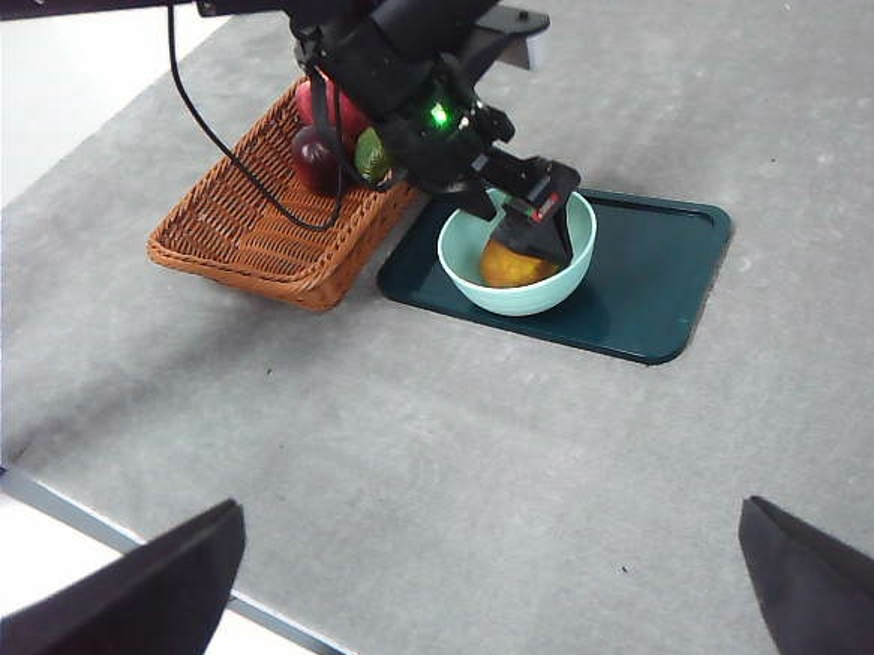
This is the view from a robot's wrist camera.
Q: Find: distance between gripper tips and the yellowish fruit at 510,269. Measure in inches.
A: 15.7 inches.
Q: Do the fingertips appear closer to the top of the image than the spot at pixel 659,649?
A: Yes.
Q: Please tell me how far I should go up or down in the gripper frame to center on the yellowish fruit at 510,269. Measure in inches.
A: 2.0 inches down.
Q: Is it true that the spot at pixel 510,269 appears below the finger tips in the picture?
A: No.
